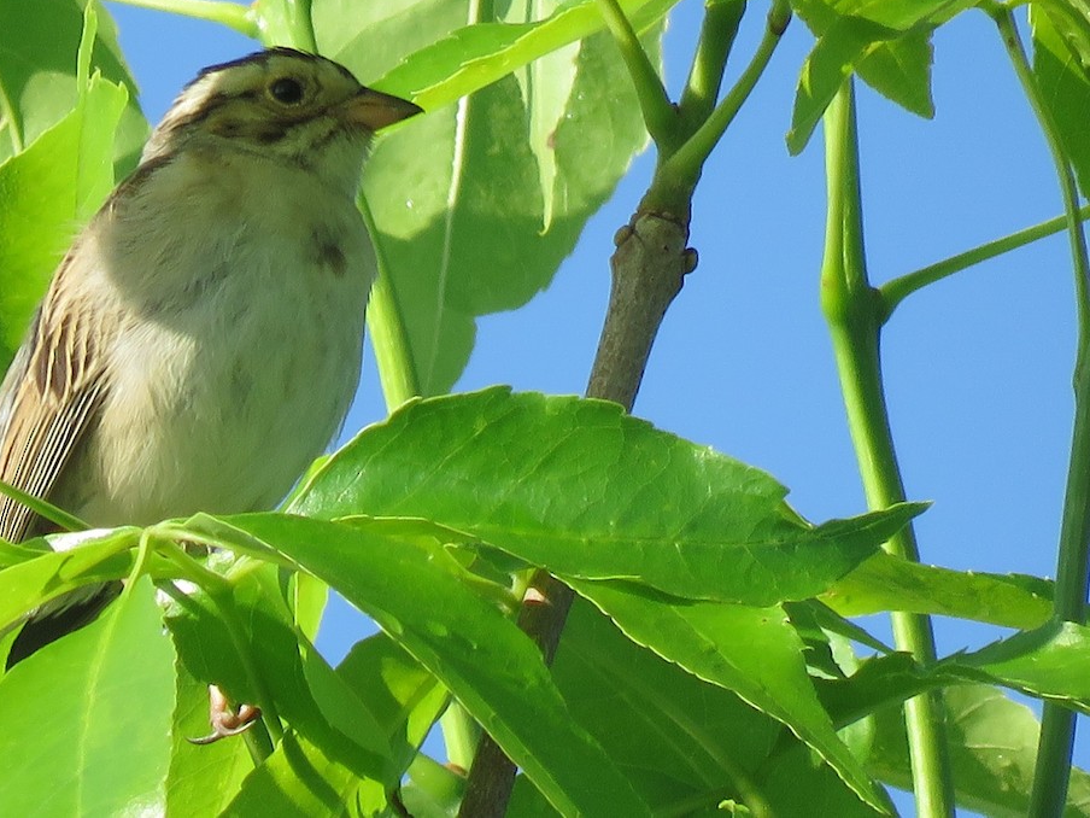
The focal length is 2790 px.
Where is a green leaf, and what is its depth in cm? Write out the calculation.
Position in the image: (576, 527)
Edge pixels: (343, 449), (867, 553)
Size in the image = √((867 - 343)² + (553 - 449)²) = 534 px
True size ≈ 5.7 cm
Depth = focal length · true size / size in the image = 2790 · 5.7 / 534 = 29.8 cm
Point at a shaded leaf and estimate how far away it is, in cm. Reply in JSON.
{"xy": [25, 229], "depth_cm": 37.5}
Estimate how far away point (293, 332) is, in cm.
48.8
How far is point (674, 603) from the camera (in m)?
0.30
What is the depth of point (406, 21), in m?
0.45
